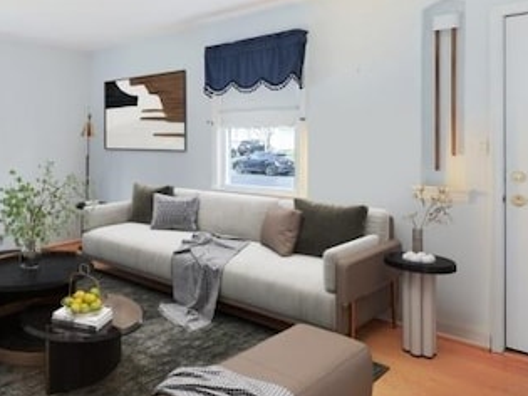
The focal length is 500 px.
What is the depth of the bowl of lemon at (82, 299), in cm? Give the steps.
Endpoints: (62, 306), (102, 297)
Actual size ≈ 21.8 cm
Apparent size = sqrt((102 - 62)^2 + (306 - 297)^2) = 41 px
Depth = focal length * actual size / apparent size = 500 * 21.8 / 41 = 265.9 cm
